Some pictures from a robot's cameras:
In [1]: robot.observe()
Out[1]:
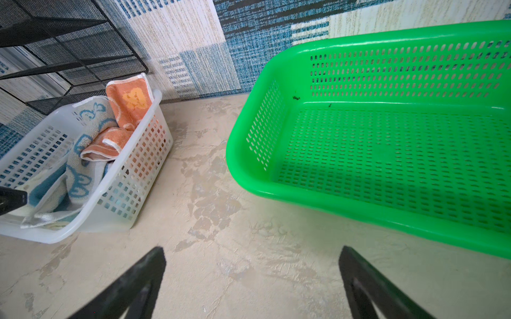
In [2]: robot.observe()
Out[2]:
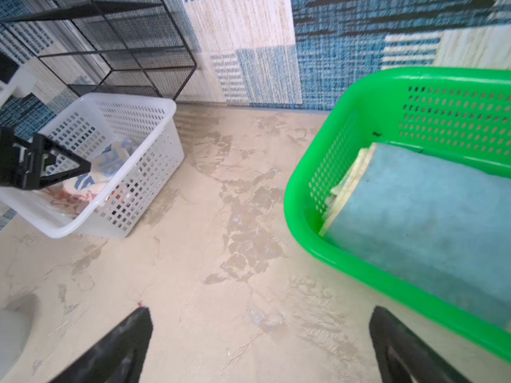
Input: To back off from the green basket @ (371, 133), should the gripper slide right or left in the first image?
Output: left
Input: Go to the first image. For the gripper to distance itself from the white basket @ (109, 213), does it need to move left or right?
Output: right
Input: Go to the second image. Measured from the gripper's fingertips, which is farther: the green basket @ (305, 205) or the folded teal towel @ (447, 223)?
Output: folded teal towel
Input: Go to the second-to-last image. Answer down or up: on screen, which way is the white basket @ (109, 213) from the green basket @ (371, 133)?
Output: down
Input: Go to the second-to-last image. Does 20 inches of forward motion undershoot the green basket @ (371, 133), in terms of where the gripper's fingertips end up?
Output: No
